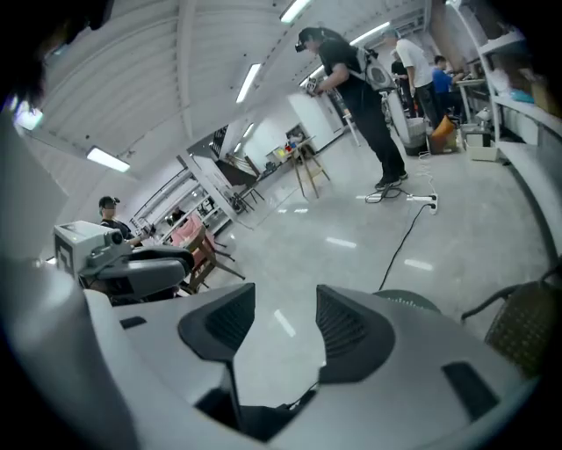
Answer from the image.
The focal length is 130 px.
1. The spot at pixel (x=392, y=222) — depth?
81.6 cm
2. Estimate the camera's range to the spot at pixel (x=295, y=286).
92.4 cm
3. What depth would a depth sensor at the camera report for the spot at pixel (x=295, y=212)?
187.1 cm
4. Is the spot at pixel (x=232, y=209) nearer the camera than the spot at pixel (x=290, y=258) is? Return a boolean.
false
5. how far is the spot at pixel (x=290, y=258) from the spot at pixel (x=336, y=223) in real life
54.6 cm
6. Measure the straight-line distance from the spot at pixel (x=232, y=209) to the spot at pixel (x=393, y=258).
387.3 cm
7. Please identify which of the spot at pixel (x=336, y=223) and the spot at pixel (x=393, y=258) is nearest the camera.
the spot at pixel (x=393, y=258)
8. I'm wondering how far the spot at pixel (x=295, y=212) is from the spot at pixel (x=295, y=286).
113.3 cm
